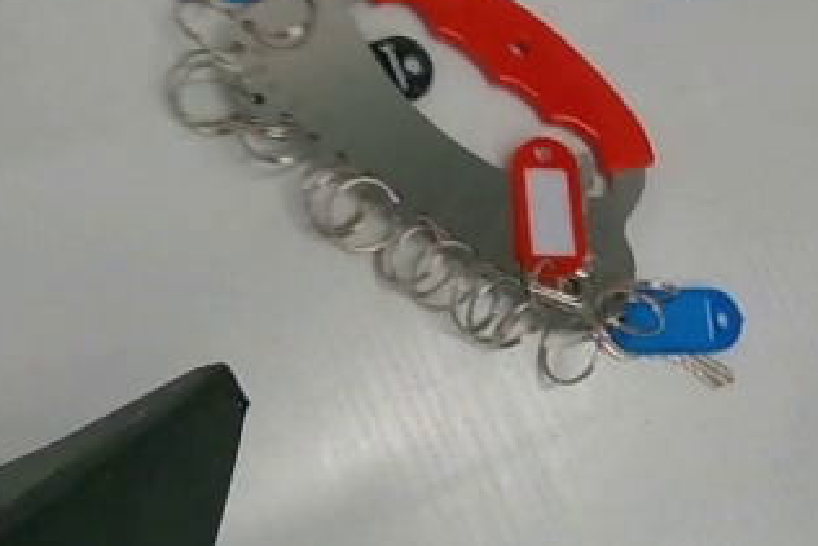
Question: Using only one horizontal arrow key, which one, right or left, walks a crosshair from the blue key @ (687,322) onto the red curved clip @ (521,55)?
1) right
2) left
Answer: 2

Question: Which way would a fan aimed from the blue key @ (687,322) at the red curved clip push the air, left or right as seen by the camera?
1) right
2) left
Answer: 2

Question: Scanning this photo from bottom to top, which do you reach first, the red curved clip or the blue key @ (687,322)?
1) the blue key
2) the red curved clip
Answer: 1

